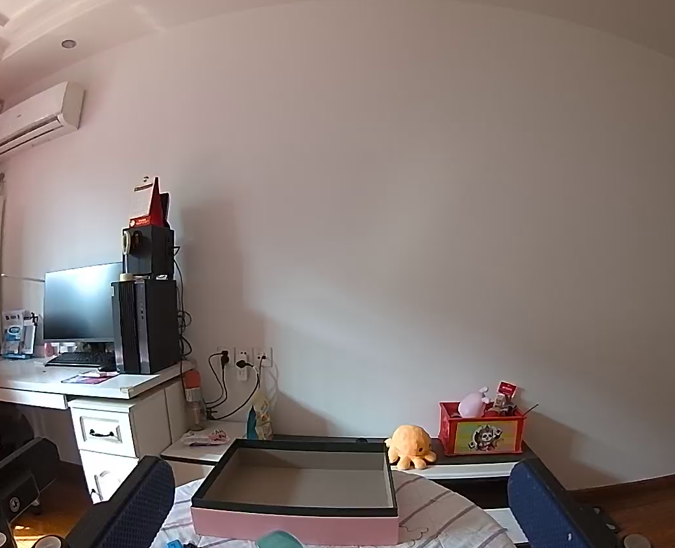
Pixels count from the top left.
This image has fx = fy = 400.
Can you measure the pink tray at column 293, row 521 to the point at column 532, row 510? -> Approximately 0.43 meters
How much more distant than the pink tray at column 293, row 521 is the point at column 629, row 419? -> Approximately 1.05 meters
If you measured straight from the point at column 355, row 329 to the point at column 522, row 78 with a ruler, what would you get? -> Approximately 1.46 meters
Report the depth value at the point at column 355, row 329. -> Approximately 1.62 meters
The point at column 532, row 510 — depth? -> Approximately 0.08 meters
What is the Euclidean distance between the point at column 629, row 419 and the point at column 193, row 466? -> Approximately 1.98 meters
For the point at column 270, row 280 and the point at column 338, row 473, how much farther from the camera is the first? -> Approximately 1.03 meters
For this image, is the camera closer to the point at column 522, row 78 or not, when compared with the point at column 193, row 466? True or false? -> False
